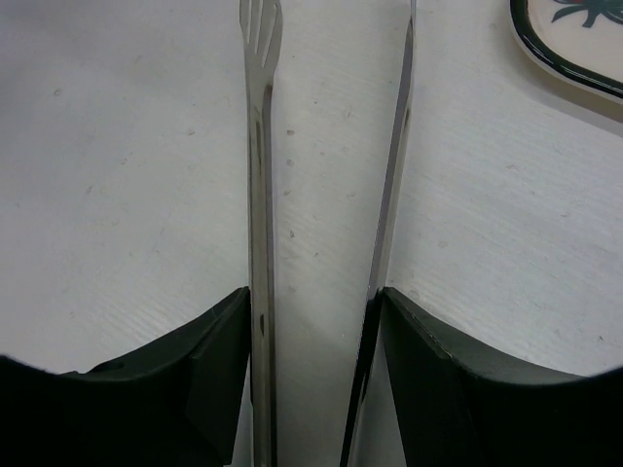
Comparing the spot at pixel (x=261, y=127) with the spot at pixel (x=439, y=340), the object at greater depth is the spot at pixel (x=261, y=127).
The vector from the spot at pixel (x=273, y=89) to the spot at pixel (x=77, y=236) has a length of 12 cm.
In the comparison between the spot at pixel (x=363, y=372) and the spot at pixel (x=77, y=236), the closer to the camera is the spot at pixel (x=363, y=372).
